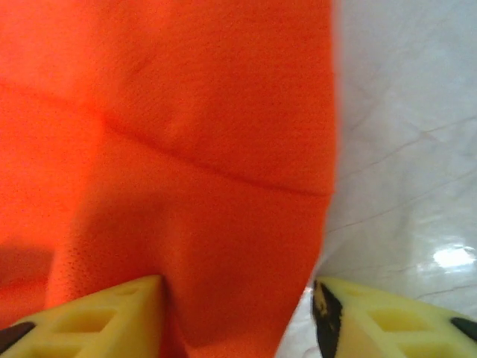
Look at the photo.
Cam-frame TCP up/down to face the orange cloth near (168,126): up
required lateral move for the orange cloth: left
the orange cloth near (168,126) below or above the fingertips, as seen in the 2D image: above
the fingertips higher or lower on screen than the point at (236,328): higher
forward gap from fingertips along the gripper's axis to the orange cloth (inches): 0.3
